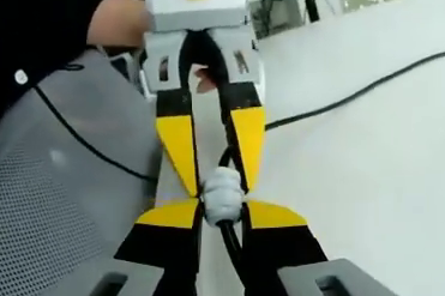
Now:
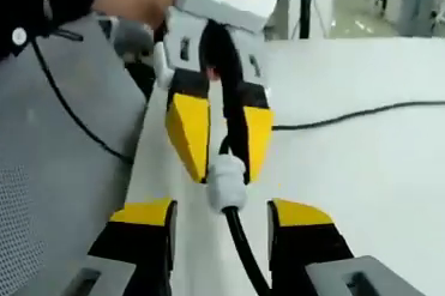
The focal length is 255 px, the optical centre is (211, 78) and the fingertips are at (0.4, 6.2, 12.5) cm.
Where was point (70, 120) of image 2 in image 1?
[86, 151]
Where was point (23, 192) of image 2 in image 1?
[47, 223]
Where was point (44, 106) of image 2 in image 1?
[59, 142]
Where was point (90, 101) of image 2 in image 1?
[105, 129]
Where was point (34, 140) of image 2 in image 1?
[52, 174]
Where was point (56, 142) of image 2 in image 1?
[76, 172]
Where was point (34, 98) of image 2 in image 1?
[47, 137]
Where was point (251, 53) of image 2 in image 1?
[236, 50]
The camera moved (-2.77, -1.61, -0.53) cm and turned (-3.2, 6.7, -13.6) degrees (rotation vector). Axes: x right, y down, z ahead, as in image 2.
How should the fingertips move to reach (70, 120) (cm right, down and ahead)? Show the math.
Match in image 1: (86, 151)
Lens distortion: noticeable, but triangulation still works here
Without the rotation = (86, 151) rotated by (3.2, -6.7, 13.6) degrees = (35, 104)
Shift in x = 35 - 70 = -35 px
Pixels from centre = 35 - 211 = -176 px
Depth = (focal length × move right - pixels from centre × move ahead) / shift = (255 × (-2.77) - (-176) × (-0.53)) / (-35) = (-706.35 - 93.28) / (-35) = -799.63 / (-35) = 22.8 cm
Right of the camera ≈ -14.4 cm
Down from the camera ≈ 4.3 cm
Offset = (right, down, depth) - fingertips = (-14.4, 4.3, 22.8) - (0.4, 6.2, 12.5) = (-14.8, -1.9, 10.3) cm
Is that point where the fingertips would close? no
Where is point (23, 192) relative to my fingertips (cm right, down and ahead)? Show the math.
Match in image 1: (47, 223)
Lens distortion: too large to triangulate
Depth ≈ 14.8 cm
Right of the camera ≈ -15.2 cm
Down from the camera ≈ 9.2 cm
Offset = (right, down, depth) - fingertips = (-15.2, 9.2, 14.8) - (0.4, 6.2, 12.5) = (-15.6, 3.0, 2.3) cm
Is that point where the fingertips would close? no
